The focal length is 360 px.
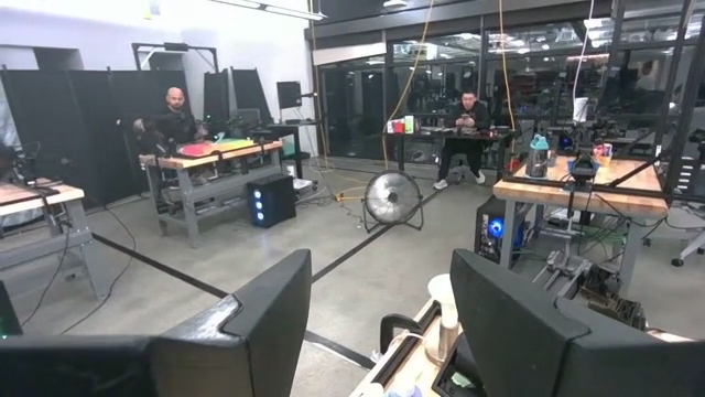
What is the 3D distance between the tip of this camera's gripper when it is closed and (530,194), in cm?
202.2

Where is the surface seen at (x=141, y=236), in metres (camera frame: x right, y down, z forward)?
(-2.222, 0.359, 3.693)

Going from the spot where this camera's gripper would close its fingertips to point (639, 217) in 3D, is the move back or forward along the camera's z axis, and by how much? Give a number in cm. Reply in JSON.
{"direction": "forward", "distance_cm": 162.5}

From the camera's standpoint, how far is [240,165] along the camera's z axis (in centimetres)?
376.2

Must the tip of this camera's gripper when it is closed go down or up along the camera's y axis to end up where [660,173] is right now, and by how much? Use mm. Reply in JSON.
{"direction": "up", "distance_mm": 184}

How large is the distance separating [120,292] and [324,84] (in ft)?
14.192

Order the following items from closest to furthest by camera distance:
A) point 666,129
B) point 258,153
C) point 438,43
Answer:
point 666,129 → point 258,153 → point 438,43

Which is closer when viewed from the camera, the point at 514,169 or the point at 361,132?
the point at 514,169

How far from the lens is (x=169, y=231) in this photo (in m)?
3.830

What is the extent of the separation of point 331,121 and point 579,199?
175.67 inches

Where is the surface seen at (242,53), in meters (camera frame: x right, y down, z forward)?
(-1.598, -2.121, 5.073)

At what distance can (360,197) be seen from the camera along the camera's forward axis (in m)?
4.612

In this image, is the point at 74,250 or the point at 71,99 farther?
the point at 71,99

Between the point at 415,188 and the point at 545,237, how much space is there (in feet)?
4.008

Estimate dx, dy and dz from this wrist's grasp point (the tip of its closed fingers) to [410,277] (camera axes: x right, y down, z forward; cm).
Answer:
(41.8, 56.0, 263.9)

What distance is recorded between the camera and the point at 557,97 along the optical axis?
4095 mm

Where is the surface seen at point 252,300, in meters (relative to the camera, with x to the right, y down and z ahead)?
(-0.020, 0.019, 0.070)

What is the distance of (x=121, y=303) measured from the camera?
2.547 m

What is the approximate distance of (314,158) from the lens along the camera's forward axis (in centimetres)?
559.9

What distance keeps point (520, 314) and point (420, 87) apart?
218.97 inches

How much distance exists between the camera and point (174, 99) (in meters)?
3.759

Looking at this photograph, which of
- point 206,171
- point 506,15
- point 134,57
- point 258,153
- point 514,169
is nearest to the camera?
point 514,169

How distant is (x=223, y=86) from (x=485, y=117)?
10.569 ft

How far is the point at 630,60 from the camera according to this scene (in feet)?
11.610

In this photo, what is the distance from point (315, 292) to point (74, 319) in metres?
1.635

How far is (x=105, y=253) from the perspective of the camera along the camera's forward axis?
3348 mm
